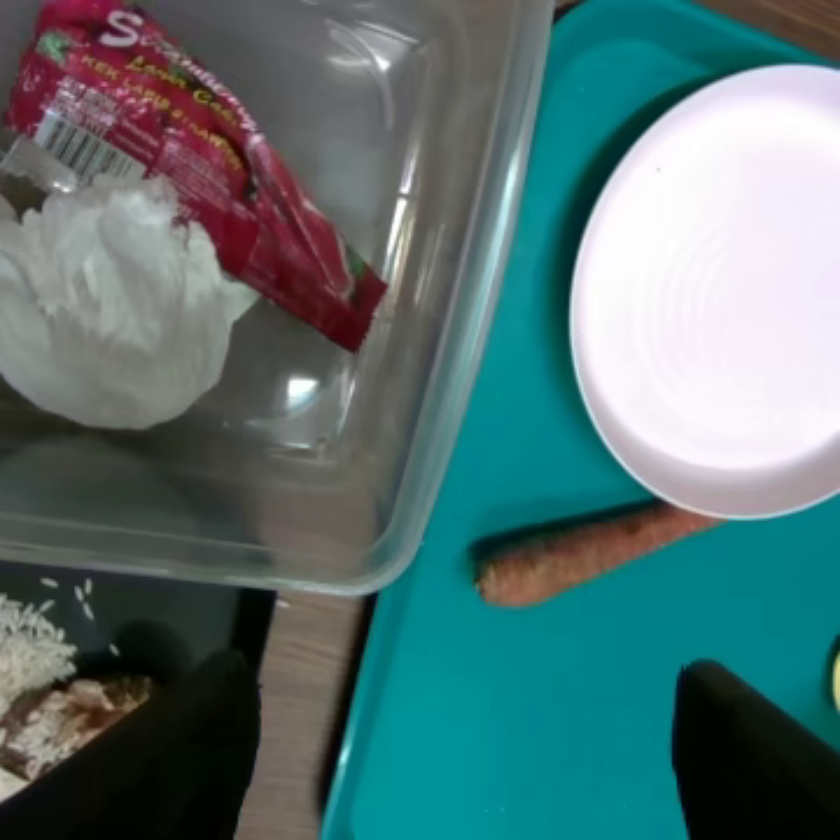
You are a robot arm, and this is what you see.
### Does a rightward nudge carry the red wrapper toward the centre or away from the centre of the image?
Toward the centre

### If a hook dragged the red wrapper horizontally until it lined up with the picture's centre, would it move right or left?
Right

